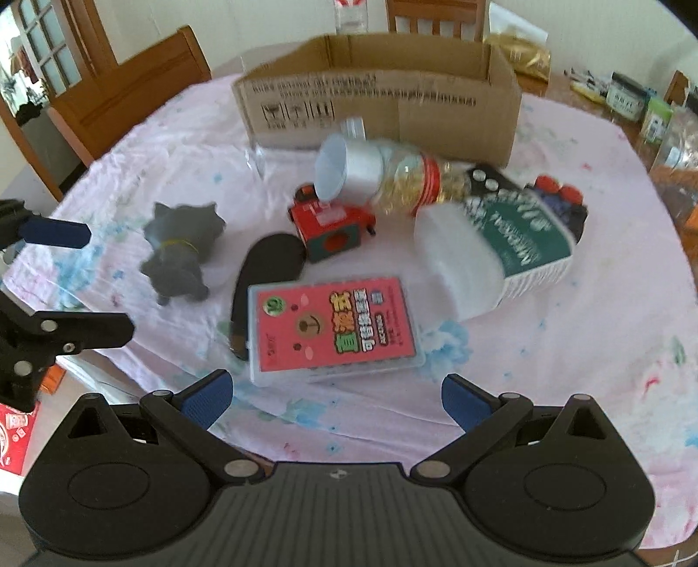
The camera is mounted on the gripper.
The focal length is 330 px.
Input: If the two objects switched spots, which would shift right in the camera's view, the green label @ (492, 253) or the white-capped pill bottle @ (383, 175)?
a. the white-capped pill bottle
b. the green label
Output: a
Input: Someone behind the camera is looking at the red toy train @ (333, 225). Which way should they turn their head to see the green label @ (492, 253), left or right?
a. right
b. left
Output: a
